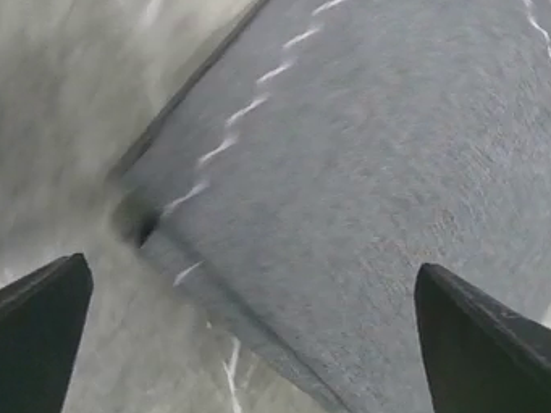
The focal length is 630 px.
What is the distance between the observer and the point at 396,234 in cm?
31.5

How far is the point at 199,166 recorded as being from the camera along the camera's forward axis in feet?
0.823

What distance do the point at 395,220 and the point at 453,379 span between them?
7.91 inches

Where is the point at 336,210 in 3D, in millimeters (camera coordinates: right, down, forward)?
(28, 2, 292)

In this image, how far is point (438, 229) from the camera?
0.330 meters

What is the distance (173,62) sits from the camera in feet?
0.786

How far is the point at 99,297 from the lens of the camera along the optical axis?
0.767 feet

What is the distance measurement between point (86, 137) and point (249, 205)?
0.074 m

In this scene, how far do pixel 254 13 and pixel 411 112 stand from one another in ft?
0.322

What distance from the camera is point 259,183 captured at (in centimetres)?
26.7

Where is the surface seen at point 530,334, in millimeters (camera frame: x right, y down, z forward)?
(40, 20, 99)

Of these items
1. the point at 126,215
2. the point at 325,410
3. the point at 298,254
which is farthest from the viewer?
the point at 325,410

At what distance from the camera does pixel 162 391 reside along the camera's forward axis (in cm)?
25.3

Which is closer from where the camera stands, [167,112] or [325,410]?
[167,112]

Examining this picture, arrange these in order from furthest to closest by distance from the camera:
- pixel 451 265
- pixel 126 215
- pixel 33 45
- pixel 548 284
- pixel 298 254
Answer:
pixel 548 284, pixel 451 265, pixel 298 254, pixel 126 215, pixel 33 45

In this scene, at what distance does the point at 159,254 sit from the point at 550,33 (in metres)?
0.260

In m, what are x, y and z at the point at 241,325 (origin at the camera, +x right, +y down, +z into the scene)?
(-0.014, 0.050, 0.270)

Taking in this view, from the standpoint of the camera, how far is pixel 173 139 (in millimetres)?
243

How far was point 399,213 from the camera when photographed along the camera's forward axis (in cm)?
31.4

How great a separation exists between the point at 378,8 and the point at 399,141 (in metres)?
0.063

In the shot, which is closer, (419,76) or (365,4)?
(365,4)

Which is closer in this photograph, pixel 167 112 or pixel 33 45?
pixel 33 45

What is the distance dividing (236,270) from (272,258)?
0.018 metres
